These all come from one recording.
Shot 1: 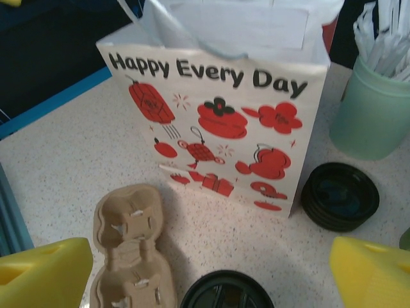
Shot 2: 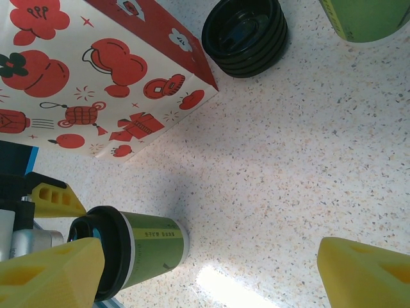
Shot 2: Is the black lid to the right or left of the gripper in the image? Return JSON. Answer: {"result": "left"}
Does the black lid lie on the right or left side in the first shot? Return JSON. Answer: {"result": "right"}
